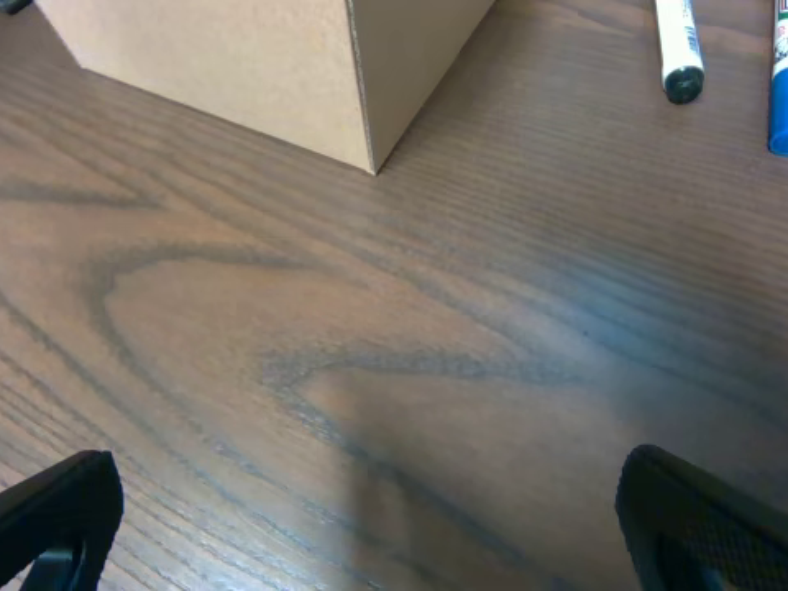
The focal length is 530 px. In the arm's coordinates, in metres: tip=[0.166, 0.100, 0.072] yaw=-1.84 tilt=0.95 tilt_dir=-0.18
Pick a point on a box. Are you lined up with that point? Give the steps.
Box: at (319, 71)
Where the gripper would land if lowered straight down: (395, 535)
Offset right in the picture ≈ -0.022 m
Offset up in the picture ≈ 0.152 m
Picture right, in the arm's axes = (cos(yaw), sin(yaw)) = (cos(-1.84), sin(-1.84)) = (-0.266, -0.964)
Picture up, in the arm's axes = (-sin(yaw), cos(yaw)) = (0.964, -0.266)
Move = offset right * picture right + offset up * picture up = -0.022 * (-0.266, -0.964) + 0.152 * (0.964, -0.266) = (0.152, -0.019) m
New position = tip + move = (0.166, 0.100) + (0.152, -0.019) = (0.318, 0.081) m
Distance to move = sqrt(0.152^2 + (-0.019)^2) = 0.153 m
Lined up (within 0.02 m)? 0.153 >= 0.02, so no
